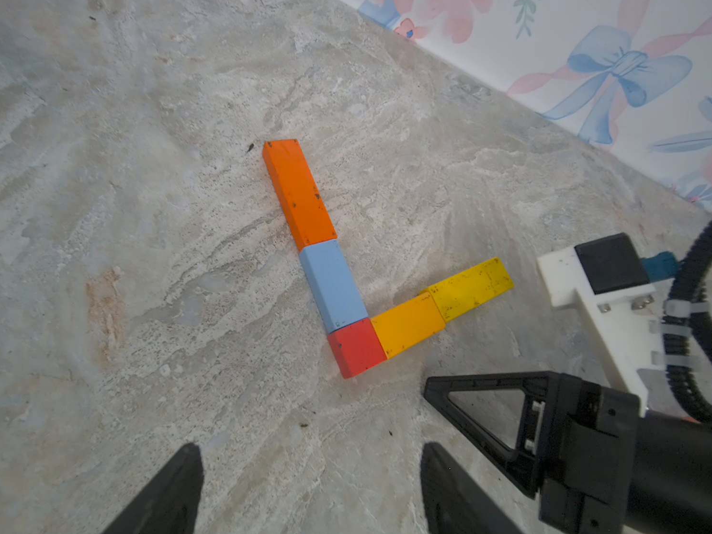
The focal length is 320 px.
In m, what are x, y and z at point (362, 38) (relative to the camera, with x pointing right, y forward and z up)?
(0.005, 0.378, 0.246)

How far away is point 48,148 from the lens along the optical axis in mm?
188

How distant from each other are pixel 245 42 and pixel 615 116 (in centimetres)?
51.6

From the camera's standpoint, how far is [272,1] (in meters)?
0.336

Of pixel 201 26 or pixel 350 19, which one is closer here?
pixel 201 26

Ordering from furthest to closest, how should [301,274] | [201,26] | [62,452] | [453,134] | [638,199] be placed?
1. [638,199]
2. [453,134]
3. [201,26]
4. [301,274]
5. [62,452]

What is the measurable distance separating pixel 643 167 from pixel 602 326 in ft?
1.724

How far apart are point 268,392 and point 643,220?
53.9 cm

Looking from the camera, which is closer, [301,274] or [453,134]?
[301,274]

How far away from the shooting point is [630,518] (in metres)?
0.171

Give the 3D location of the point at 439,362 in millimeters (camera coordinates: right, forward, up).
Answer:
(64, 264, -71)

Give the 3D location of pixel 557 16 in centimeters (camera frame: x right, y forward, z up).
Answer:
(23.5, 42.3, 27.9)

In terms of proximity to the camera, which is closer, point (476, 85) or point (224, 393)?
point (224, 393)

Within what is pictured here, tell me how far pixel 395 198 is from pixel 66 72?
10.85 inches

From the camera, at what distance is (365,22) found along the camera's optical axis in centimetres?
39.2

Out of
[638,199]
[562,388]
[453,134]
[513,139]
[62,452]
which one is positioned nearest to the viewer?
[62,452]

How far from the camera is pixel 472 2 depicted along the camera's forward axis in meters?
0.415

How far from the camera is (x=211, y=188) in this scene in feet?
0.752

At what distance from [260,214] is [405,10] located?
1.152 feet

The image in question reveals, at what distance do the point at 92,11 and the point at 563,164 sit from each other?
532 mm

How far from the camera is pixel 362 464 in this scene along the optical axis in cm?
20.8

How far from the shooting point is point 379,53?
1.252 feet

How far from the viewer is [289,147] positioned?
256 mm
